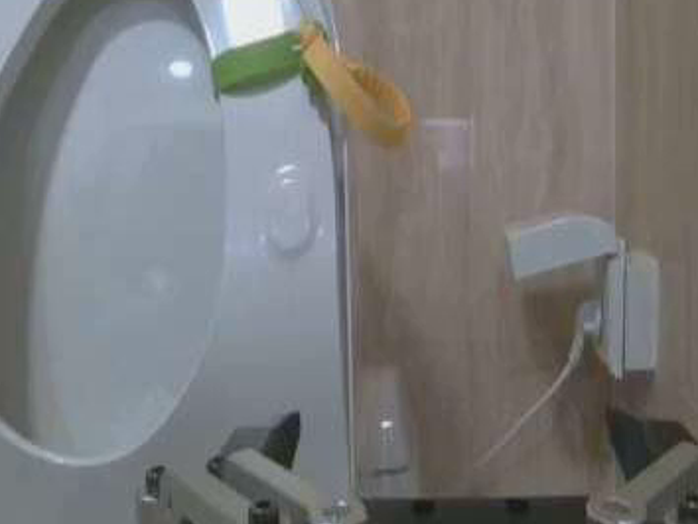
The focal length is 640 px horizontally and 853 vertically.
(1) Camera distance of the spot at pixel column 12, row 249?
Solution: 543 mm.
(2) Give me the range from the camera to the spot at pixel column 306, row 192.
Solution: 456 mm.
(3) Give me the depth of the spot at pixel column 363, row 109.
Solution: 440 mm.
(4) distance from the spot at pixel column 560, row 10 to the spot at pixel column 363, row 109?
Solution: 459 mm.
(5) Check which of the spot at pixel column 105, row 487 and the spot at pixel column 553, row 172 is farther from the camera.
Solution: The spot at pixel column 553, row 172.
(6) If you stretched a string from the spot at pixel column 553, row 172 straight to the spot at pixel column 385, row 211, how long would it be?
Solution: 217 mm.
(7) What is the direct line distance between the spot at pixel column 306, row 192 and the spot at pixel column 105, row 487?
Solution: 201 mm.
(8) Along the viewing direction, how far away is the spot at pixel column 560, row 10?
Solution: 782 mm.
